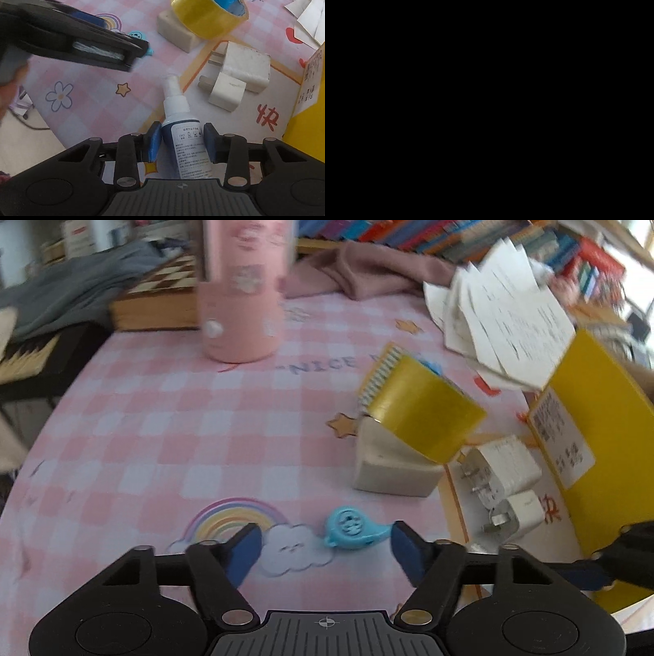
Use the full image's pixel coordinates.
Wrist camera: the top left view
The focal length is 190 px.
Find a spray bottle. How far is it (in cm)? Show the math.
Location: (185, 136)
Endpoints: (163, 135), (200, 124)
Apparent size = √((200 - 163)² + (135 - 124)²) = 39 px
Physical size ≈ 2.7 cm
Depth = focal length × physical size / apparent size = 190 × 2.7 / 39 = 13.2 cm
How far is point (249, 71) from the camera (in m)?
0.179
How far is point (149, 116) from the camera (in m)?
0.181
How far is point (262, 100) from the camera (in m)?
0.194
